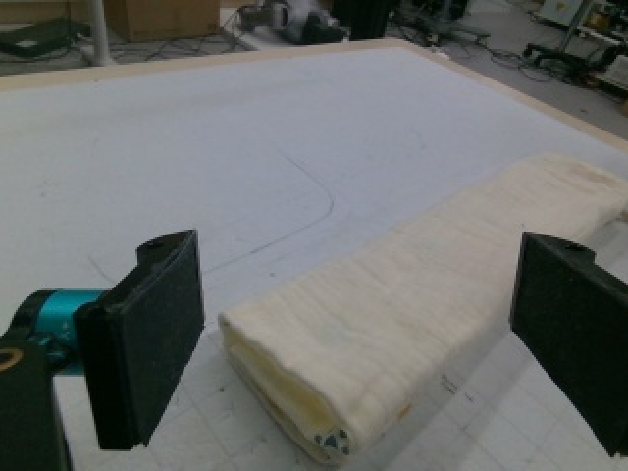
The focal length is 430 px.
### Is the spot at x=118, y=432 or is the spot at x=283, y=44 the farther one from the camera? Answer in a sentence.
When the spot at x=118, y=432 and the spot at x=283, y=44 are compared by camera distance, the farther is the spot at x=283, y=44.

### Is the spot at x=581, y=254 or is the spot at x=212, y=375 the farther one from the camera? Answer in a sentence.
When the spot at x=581, y=254 and the spot at x=212, y=375 are compared by camera distance, the farther is the spot at x=212, y=375.

### Is the spot at x=417, y=157 or is the spot at x=179, y=407 the farther one from the camera? Answer in a sentence.
When the spot at x=417, y=157 and the spot at x=179, y=407 are compared by camera distance, the farther is the spot at x=417, y=157.

### How far away does the spot at x=369, y=230 sit from the point where this was shot? Roughly is fine. Answer in a sentence.
The spot at x=369, y=230 is at a depth of 25 cm.

